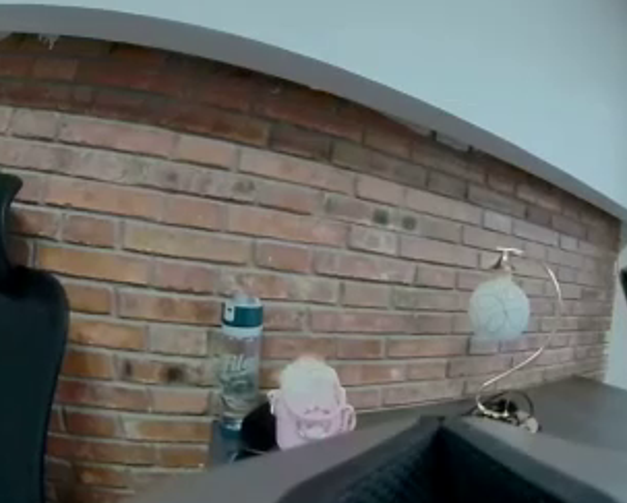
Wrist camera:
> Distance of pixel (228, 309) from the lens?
Along the camera's viewing axis, pixel (228, 309) is 547 mm out.
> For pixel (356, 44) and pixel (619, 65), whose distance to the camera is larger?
Comparing pixel (356, 44) with pixel (619, 65), the object at greater depth is pixel (619, 65).
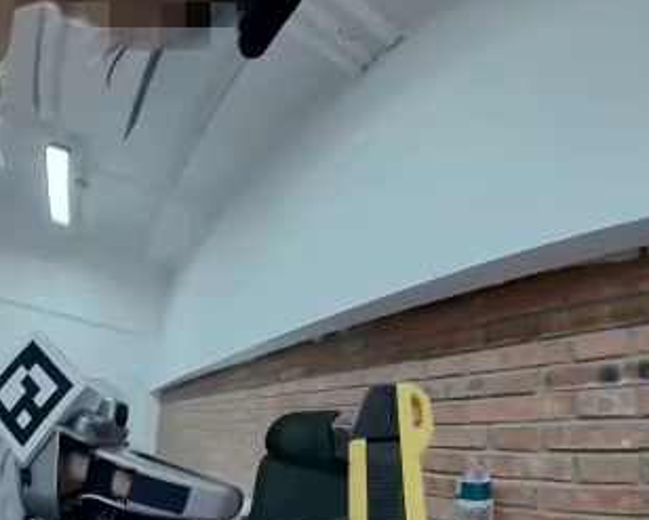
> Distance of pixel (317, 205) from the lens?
Along the camera's viewing axis, pixel (317, 205) is 1344 mm out.
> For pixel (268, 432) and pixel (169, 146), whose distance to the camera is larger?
Comparing pixel (268, 432) with pixel (169, 146), the object at greater depth is pixel (169, 146).
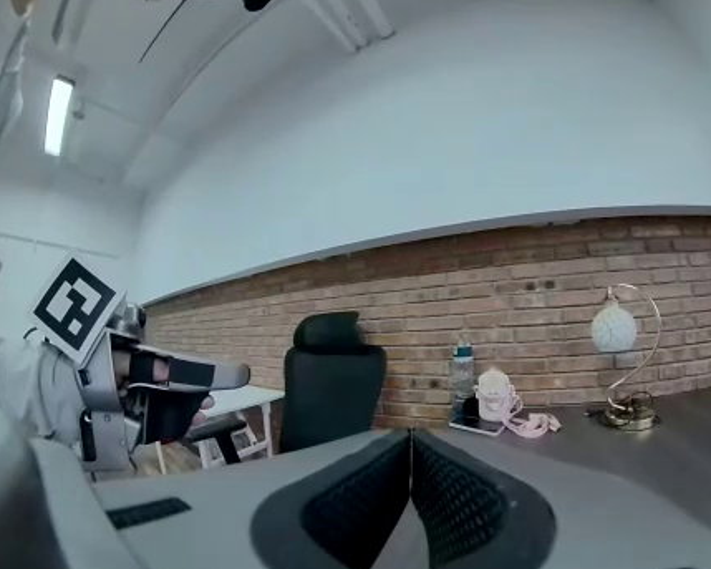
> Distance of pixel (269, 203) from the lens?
Along the camera's viewing axis, pixel (269, 203) is 1403 mm out.
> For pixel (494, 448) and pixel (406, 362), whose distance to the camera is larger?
Comparing pixel (494, 448) with pixel (406, 362), the object at greater depth is pixel (406, 362).
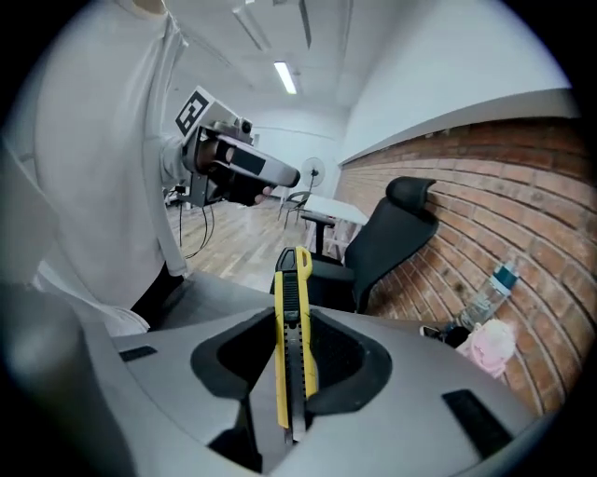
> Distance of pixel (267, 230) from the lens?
Along the camera's viewing axis, pixel (267, 230) is 2311 mm out.
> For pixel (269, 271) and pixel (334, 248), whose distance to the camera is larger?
Comparing pixel (269, 271) with pixel (334, 248), the object at greater depth is pixel (334, 248).
